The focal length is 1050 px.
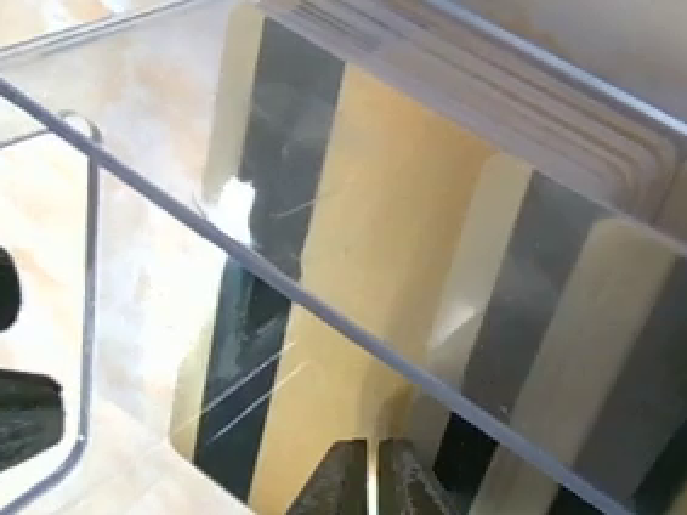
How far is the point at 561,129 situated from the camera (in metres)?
0.12

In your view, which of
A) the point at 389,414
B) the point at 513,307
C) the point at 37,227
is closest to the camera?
the point at 513,307

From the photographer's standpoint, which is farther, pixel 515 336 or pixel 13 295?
pixel 13 295

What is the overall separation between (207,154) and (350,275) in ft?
0.08

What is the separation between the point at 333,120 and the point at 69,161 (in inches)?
3.96

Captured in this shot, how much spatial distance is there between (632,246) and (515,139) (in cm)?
1.9

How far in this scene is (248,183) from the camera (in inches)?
5.35

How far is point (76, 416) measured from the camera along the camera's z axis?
253 mm

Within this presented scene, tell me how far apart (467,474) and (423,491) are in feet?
0.08

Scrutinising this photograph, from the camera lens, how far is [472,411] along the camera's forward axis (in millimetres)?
122

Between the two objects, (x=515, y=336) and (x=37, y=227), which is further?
(x=37, y=227)

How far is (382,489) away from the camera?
0.402ft

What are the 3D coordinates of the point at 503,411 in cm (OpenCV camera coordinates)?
(1.9, 1.8, 12.3)

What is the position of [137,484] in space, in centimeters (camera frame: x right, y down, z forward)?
(-4.9, 5.4, 25.0)

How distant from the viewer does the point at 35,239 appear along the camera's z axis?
0.23m

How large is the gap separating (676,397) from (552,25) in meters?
0.05

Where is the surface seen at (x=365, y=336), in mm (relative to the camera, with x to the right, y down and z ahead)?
(3, 10, 129)

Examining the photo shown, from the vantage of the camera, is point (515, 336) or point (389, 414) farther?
point (389, 414)

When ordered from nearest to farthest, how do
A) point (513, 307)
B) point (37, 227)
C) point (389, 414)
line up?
point (513, 307)
point (389, 414)
point (37, 227)

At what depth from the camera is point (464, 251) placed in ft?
0.40

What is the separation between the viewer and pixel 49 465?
0.27m

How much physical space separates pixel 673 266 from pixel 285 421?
7.3 cm

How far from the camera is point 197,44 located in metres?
0.14
